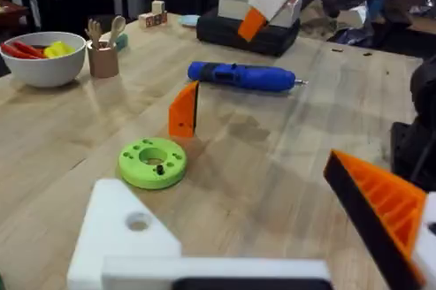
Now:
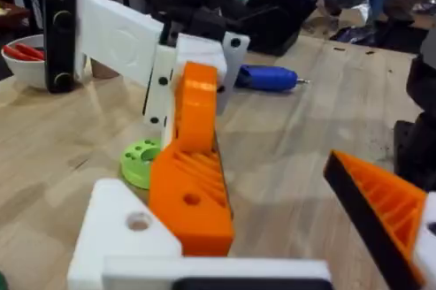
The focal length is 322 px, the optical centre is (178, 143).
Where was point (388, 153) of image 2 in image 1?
[385, 155]
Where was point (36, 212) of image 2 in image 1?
[33, 211]
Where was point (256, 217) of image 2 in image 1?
[254, 217]
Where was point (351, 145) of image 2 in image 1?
[349, 146]
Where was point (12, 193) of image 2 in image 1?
[9, 191]
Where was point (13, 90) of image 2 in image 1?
[11, 88]
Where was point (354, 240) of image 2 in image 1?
[351, 241]
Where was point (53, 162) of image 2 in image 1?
[50, 160]
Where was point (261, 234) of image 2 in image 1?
[259, 234]
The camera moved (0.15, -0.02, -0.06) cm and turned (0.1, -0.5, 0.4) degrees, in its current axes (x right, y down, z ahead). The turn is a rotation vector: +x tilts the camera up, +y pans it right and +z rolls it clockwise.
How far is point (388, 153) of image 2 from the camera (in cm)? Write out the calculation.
Match in image 1: (385, 155)
Lens distortion: small
With the camera's turn undone = (385, 155) rotated by (-0.1, 0.5, -0.4) degrees = (389, 154)
Shift in x = 389 − 388 = 1 px, too small to triangulate
Depth ≈ 47.4 cm
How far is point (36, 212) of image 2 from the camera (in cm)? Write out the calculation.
Match in image 1: (33, 211)
Lens distortion: small
With the camera's turn undone = (33, 211) rotated by (-0.1, 0.5, -0.4) degrees = (37, 212)
Shift in x = 37 − 36 = 1 px, too small to triangulate
Depth ≈ 37.1 cm
